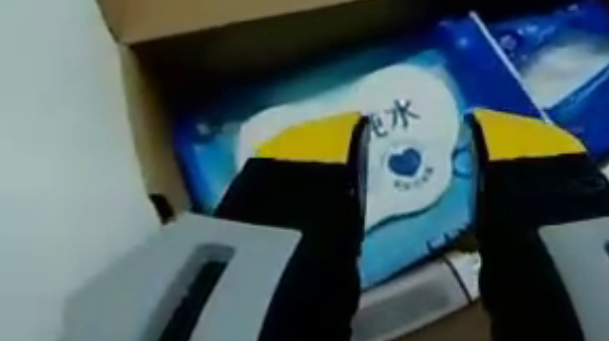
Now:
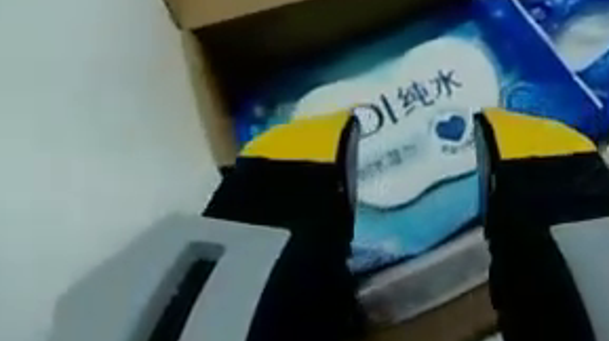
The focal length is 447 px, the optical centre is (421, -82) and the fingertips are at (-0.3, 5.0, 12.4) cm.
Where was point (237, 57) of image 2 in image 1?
[181, 73]
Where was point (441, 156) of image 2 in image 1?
[394, 191]
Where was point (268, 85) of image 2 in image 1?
[214, 103]
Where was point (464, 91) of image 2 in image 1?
[422, 123]
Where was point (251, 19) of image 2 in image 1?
[197, 36]
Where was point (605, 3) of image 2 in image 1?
[581, 33]
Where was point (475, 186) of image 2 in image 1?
[429, 221]
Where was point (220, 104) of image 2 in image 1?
[157, 123]
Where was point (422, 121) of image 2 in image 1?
[374, 152]
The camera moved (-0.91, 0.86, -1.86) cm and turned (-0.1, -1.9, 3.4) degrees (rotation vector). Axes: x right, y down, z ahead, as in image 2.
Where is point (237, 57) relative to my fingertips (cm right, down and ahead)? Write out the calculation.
In image 1: (181, 73)
Lens distortion: too large to triangulate
Depth by eye ~ 18.8 cm
Right of the camera ~ -8.6 cm
Down from the camera ~ 6.5 cm
Offset = (right, down, depth) - fingertips = (-8.6, 6.5, 18.8) - (-0.3, 5.0, 12.4) = (-8.3, 1.5, 6.4) cm
Would closing now pinch that exact spot? no
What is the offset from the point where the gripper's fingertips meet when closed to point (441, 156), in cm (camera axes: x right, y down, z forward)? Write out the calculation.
In image 1: (394, 191)
Lens distortion: too large to triangulate
Depth by eye ~ 19.7 cm
Right of the camera ~ 1.0 cm
Down from the camera ~ 11.7 cm
Offset = (right, down, depth) - fingertips = (1.0, 11.7, 19.7) - (-0.3, 5.0, 12.4) = (1.3, 6.7, 7.3) cm
Would closing now pinch that exact spot? no
